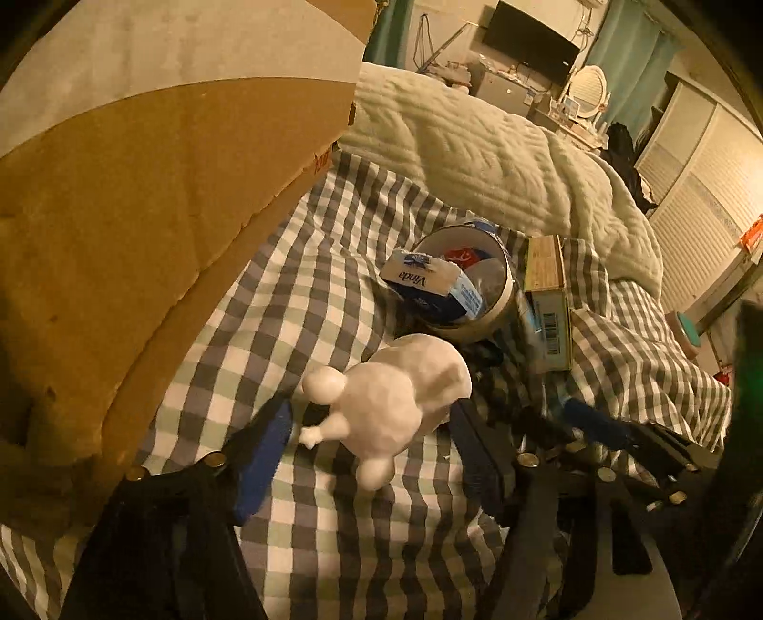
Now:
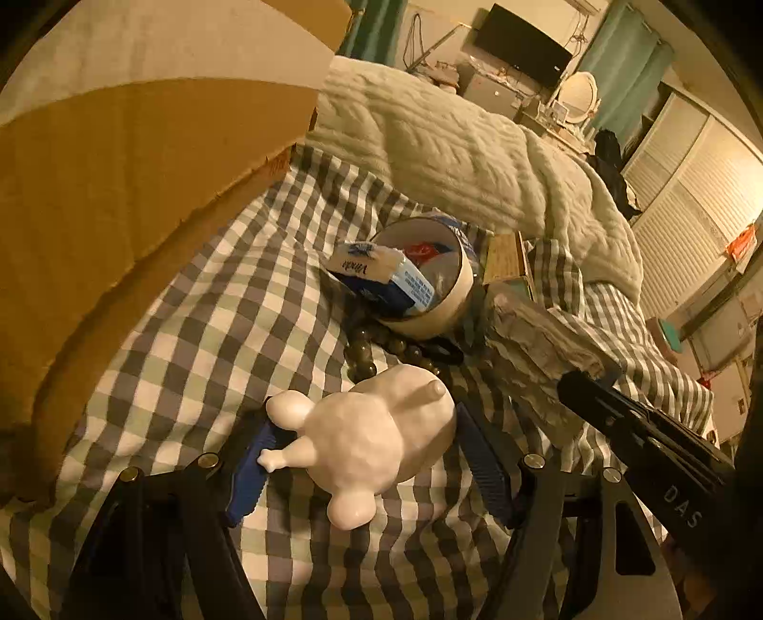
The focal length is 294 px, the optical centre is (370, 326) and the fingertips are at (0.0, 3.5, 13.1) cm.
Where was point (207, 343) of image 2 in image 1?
[277, 356]
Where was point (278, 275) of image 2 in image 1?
[335, 286]
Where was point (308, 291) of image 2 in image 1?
[363, 302]
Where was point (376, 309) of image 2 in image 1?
[427, 316]
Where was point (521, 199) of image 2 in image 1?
[548, 200]
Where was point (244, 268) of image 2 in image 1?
[302, 279]
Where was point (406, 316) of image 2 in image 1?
[455, 324]
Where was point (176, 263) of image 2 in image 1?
[231, 272]
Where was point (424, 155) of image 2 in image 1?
[456, 160]
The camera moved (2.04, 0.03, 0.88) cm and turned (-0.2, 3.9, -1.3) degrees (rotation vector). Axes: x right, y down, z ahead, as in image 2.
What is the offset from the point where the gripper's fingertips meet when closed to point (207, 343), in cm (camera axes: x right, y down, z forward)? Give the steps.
Same point in image 1: (277, 356)
Lens distortion: too large to triangulate
Depth ~ 11.1 cm
Right of the camera ~ -6.9 cm
Down from the camera ~ 0.7 cm
From the fingertips = (right, down, depth) - fingertips = (-6.9, 0.7, 11.1) - (0.0, 3.5, 13.1) = (-6.9, -2.8, -2.0) cm
Between the fingers? no
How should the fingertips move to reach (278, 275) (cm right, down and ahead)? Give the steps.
Same point in image 1: (335, 286)
Lens distortion: too large to triangulate
Depth ~ 15.3 cm
Right of the camera ~ -5.0 cm
Down from the camera ~ -2.8 cm
From the fingertips = (right, down, depth) - fingertips = (-5.0, -2.8, 15.3) - (0.0, 3.5, 13.1) = (-5.0, -6.3, 2.2) cm
Between the fingers? no
